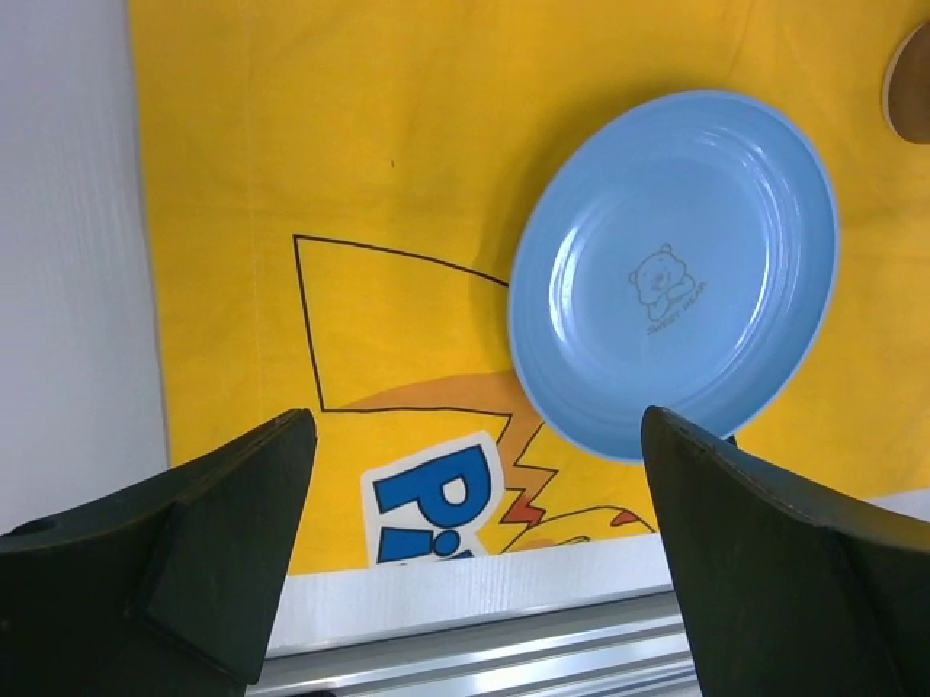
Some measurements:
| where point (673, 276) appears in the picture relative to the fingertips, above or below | above |
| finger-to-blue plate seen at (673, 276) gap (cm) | 21 |
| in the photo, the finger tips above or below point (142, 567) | above |
